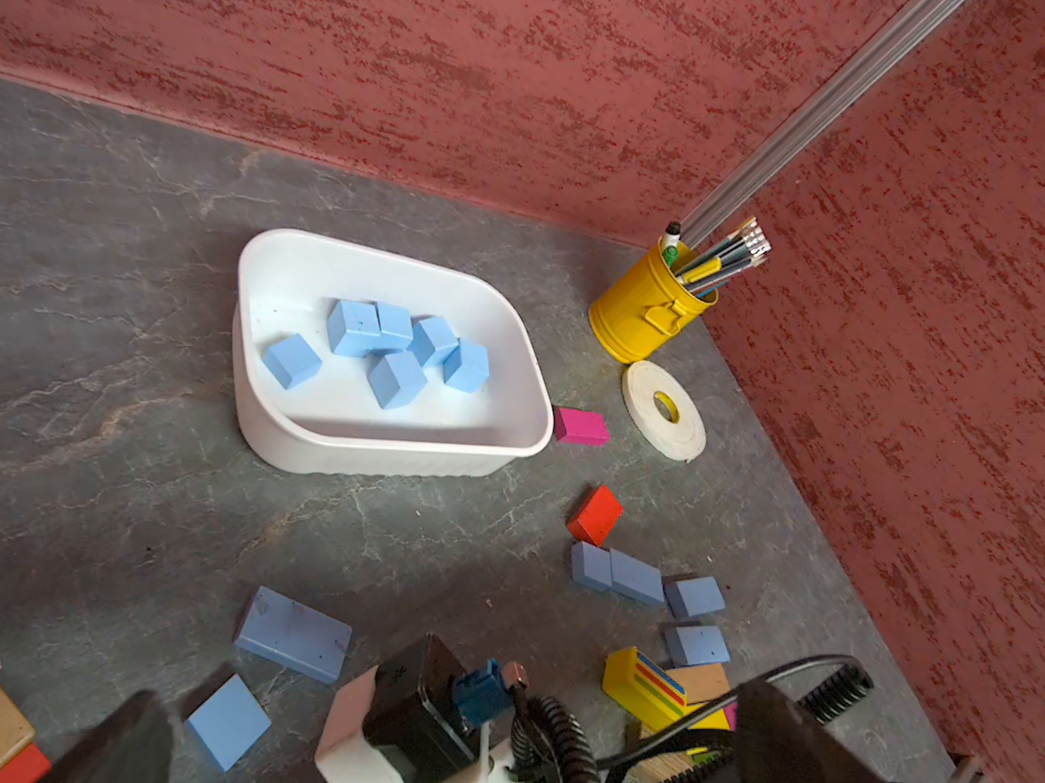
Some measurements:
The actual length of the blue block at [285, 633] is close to 6.1cm.
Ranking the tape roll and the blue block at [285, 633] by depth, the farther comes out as the tape roll.
